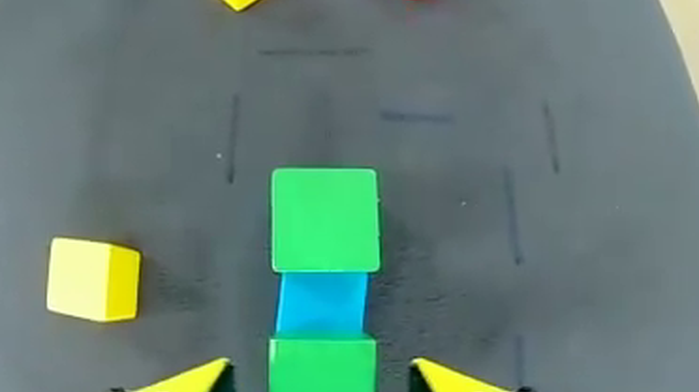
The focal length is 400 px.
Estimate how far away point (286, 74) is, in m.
0.182
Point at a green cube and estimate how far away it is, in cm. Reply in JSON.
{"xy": [326, 207], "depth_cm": 11.2}
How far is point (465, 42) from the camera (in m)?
0.192
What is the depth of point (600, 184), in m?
0.182
